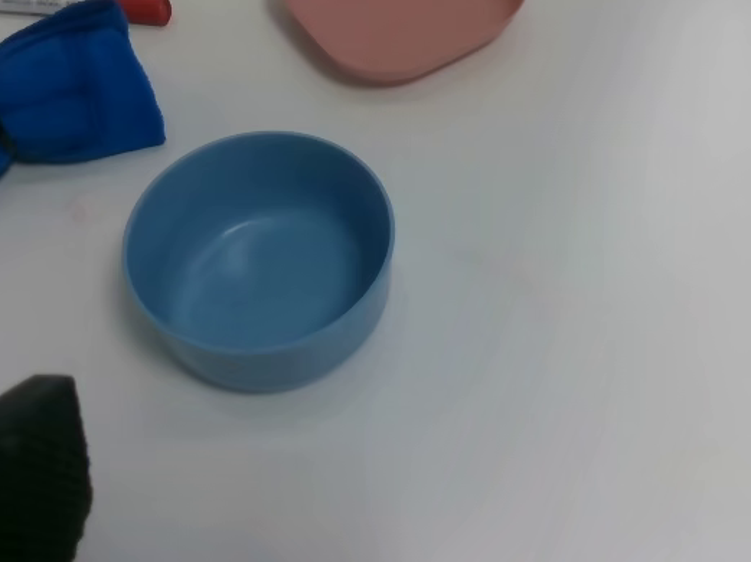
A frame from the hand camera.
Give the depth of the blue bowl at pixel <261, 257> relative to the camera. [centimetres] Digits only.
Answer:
41.5
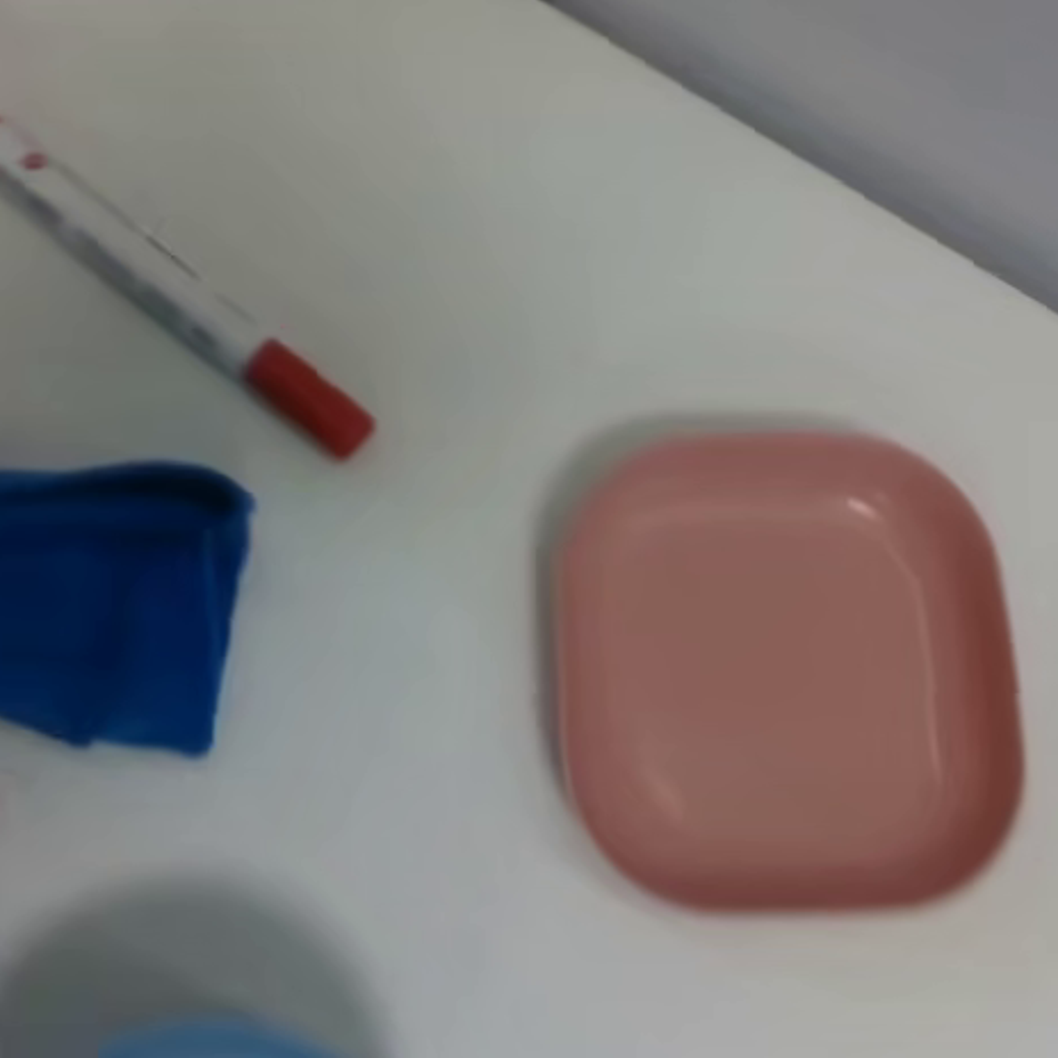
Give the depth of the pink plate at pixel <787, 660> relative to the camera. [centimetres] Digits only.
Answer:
39.8
